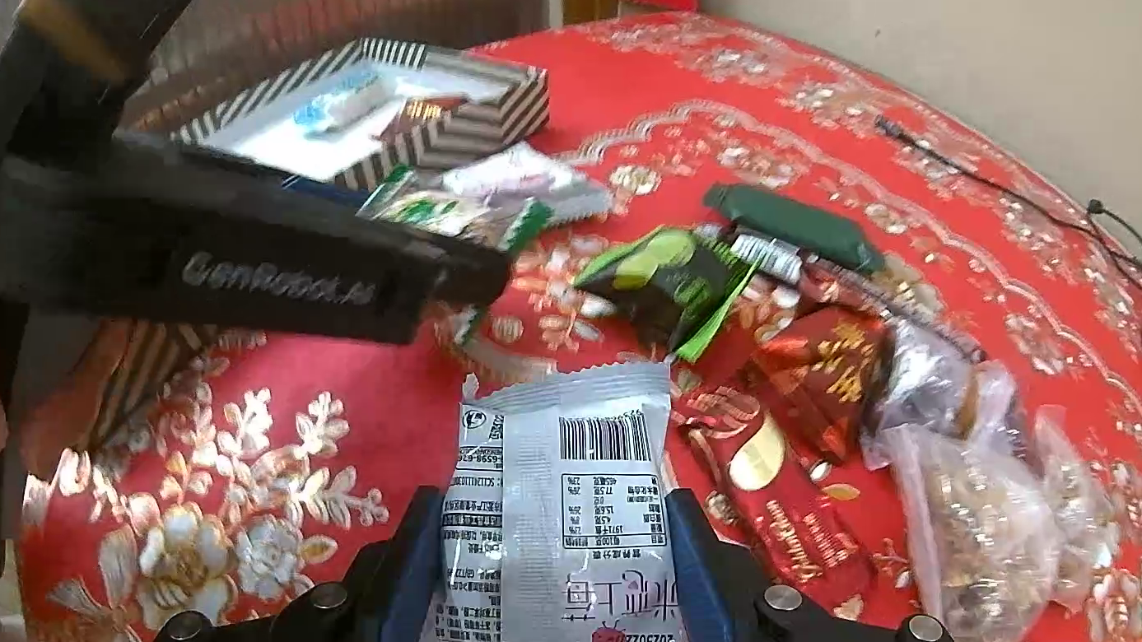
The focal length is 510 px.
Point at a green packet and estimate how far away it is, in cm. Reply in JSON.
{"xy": [675, 281], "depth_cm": 16.3}
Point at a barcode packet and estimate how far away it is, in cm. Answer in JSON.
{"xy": [557, 609], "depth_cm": 9.9}
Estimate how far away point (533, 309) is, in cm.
19.6
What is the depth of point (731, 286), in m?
0.17
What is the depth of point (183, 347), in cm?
18.1
